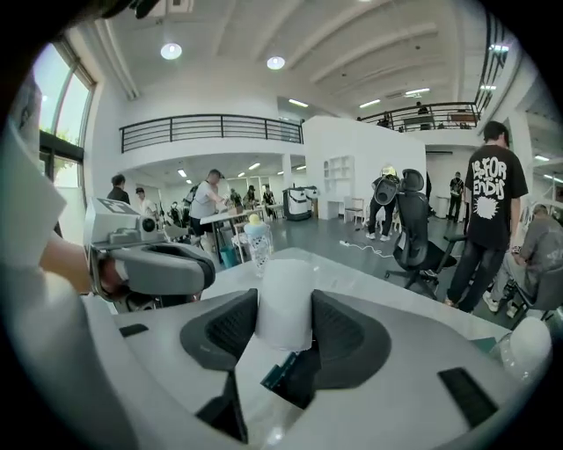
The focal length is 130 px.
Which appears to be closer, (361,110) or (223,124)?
(223,124)

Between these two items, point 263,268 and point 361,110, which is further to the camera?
point 361,110

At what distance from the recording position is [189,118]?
265.7 centimetres

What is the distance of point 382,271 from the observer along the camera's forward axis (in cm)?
147.5

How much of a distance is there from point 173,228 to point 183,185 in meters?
4.500

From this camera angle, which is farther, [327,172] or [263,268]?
[327,172]

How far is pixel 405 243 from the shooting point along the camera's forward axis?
3.143 ft

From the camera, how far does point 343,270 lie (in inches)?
19.48

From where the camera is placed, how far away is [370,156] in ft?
9.667

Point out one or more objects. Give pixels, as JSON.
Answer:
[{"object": "office chair", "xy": [412, 231]}, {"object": "black printed shirt", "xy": [493, 206]}]

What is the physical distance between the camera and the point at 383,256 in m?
1.785

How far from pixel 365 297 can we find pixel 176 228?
2.422 metres

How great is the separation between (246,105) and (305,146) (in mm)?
2547

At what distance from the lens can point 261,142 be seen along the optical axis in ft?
12.168

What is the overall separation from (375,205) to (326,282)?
2.355 meters

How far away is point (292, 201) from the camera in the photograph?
3950 mm

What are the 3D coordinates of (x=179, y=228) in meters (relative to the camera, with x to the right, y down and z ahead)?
(-1.679, 0.062, 1.818)

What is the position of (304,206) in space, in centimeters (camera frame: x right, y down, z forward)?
(67.2, -57.3, 413.2)
